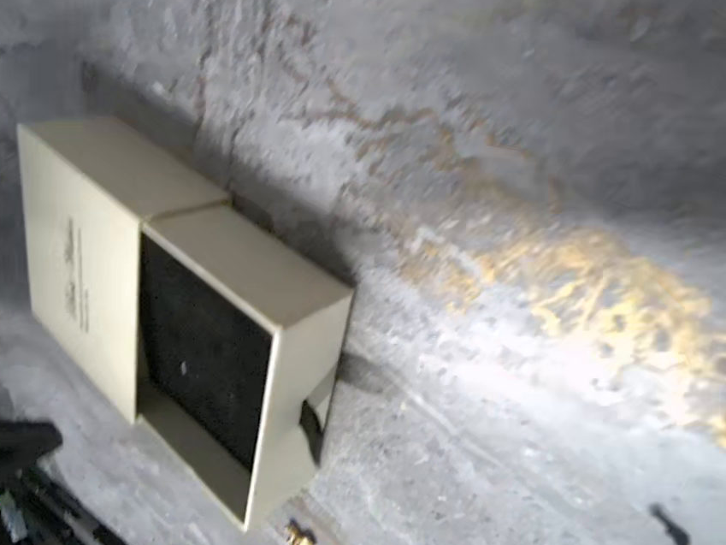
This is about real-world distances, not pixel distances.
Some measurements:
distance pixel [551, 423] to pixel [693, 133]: 7.0 cm
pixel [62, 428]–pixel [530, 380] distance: 33.5 cm
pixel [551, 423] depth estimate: 13.9 cm
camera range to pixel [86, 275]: 20.4 cm
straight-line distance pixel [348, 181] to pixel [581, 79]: 6.9 cm
